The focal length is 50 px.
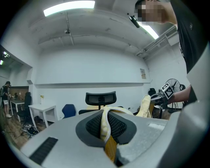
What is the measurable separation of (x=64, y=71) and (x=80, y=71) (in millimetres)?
552

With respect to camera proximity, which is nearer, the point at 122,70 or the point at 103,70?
the point at 103,70

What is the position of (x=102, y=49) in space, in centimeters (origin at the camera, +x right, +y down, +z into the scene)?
(-11.6, -140.8, 178.1)

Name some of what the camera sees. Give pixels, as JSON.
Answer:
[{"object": "cloth", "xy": [105, 123]}]

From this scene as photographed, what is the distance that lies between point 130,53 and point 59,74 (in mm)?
3210

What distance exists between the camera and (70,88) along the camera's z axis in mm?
1434

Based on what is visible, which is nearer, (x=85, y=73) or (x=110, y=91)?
(x=85, y=73)

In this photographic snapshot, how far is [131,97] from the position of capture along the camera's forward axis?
195.2cm

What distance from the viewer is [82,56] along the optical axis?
1.549 m

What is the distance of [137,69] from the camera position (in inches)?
83.61

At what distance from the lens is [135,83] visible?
209.0 cm

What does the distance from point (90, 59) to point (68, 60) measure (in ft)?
2.670

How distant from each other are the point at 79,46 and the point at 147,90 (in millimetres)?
3865

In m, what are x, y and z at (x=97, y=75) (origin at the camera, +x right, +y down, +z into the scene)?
(-0.245, -0.295, 1.604)

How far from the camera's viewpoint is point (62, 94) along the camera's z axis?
1.334 m

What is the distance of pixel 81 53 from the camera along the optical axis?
5.082ft

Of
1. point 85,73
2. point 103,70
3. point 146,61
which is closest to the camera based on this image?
point 85,73

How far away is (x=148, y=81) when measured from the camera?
2.284 m
